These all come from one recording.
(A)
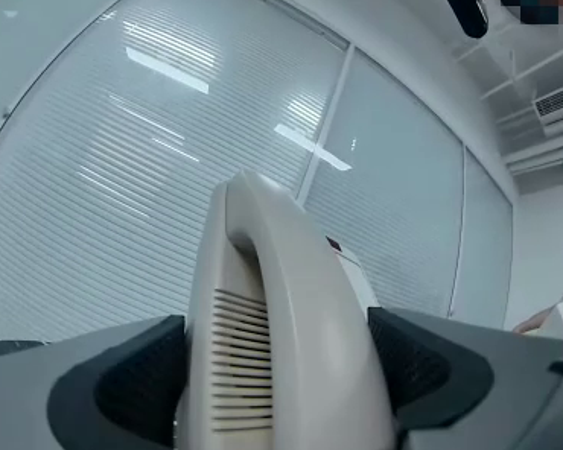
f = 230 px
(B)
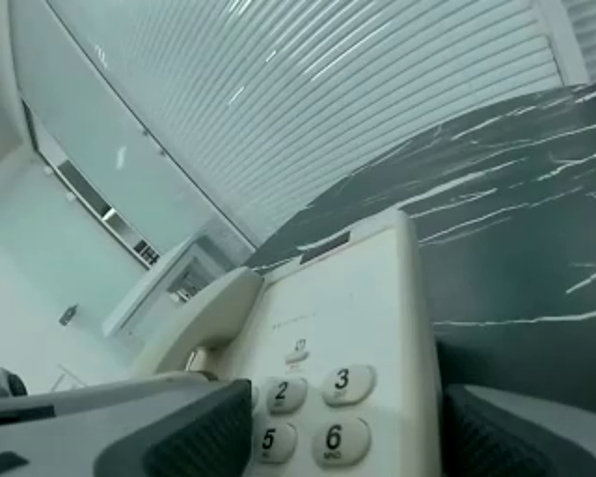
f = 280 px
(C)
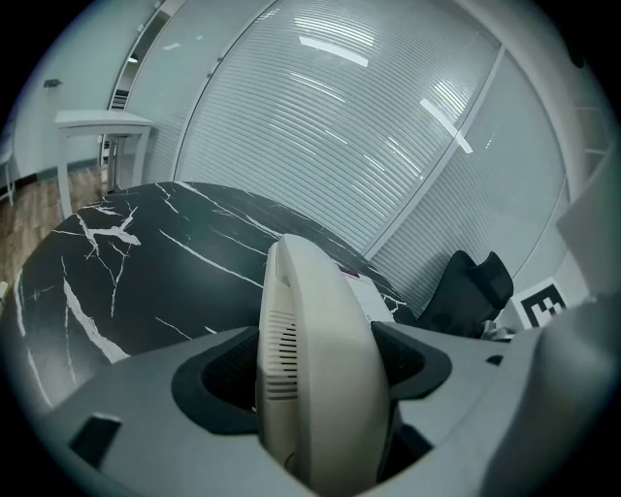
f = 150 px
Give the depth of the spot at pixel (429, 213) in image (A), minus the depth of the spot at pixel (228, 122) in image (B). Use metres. 0.34 meters
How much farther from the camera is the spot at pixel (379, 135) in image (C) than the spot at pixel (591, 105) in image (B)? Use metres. 0.23 meters
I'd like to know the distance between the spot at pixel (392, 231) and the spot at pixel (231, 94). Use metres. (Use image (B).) 0.68 meters
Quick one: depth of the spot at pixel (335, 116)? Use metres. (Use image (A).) 0.90 meters
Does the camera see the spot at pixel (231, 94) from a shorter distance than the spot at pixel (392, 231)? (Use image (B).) no
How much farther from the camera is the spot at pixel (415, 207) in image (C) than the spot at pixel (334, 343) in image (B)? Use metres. 0.40 meters
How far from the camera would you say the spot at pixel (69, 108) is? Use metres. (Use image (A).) 0.51 meters
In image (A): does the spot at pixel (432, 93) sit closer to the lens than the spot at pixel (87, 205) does no
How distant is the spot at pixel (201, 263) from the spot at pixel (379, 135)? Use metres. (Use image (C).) 0.63 meters
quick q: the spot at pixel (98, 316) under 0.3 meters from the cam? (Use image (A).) no
